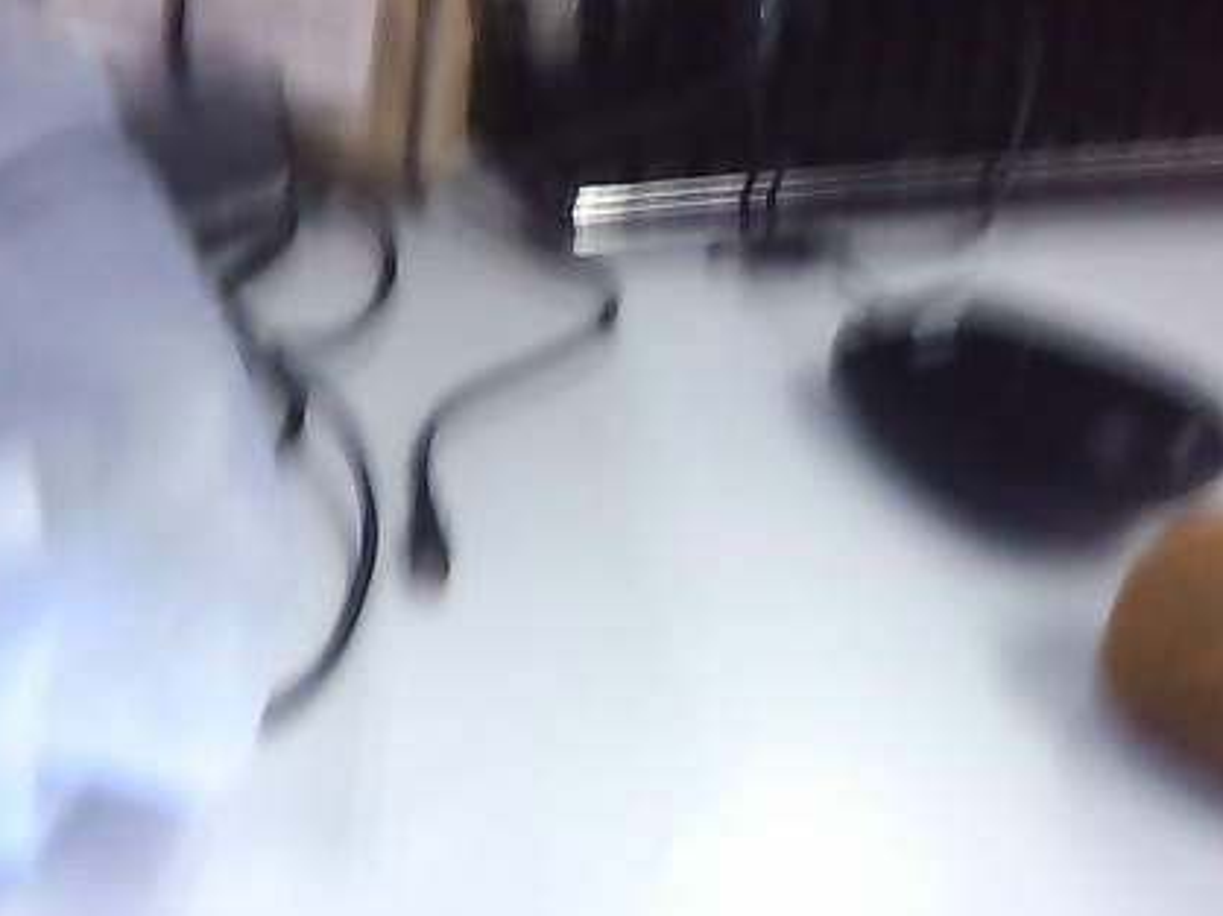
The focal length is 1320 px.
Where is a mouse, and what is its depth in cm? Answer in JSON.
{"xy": [1045, 428], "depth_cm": 31.7}
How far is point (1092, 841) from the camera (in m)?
0.264
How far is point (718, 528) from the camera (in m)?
0.336
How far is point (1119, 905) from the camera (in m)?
0.252
